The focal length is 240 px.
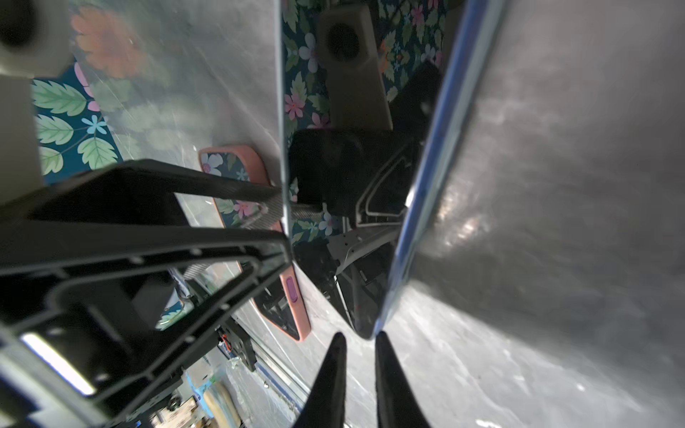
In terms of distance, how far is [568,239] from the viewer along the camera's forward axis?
6.7 centimetres

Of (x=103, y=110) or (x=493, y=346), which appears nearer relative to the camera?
(x=493, y=346)

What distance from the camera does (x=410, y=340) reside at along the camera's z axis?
0.406 feet

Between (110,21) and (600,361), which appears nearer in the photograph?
(600,361)

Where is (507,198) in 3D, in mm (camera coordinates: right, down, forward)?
(45, -2, 73)

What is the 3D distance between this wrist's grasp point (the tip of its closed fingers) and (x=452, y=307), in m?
0.042

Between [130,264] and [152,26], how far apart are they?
7.60 inches

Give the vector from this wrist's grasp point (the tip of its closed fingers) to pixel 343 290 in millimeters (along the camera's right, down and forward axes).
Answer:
(-6, -12, 22)

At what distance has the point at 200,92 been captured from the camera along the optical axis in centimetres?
16.7

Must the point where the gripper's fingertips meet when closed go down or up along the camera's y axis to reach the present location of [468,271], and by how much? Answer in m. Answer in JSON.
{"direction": "up", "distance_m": 0.028}

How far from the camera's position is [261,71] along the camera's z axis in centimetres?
12.0

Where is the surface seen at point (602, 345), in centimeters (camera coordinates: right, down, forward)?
(7.3, 3.9, 7.2)

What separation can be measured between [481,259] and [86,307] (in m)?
0.126

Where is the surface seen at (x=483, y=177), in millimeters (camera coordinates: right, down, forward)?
(39, -8, 75)

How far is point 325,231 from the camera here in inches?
4.40

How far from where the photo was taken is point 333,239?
11.1cm

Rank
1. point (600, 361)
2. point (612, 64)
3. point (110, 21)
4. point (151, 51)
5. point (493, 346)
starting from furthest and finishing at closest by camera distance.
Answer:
point (110, 21), point (151, 51), point (493, 346), point (600, 361), point (612, 64)

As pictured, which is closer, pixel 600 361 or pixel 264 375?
pixel 600 361

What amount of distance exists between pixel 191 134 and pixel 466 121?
221mm

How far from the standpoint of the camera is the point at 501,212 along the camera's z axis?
0.075 meters

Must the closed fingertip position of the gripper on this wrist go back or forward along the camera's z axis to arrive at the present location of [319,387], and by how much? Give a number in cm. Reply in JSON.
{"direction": "back", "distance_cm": 2.8}

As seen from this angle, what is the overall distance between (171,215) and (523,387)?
0.181 m

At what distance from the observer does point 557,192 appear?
0.065 metres

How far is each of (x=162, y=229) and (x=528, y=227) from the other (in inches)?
4.59

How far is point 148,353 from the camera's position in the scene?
0.279 ft

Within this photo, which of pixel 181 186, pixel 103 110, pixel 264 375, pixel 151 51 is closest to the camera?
pixel 181 186

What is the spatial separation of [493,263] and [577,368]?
41 mm
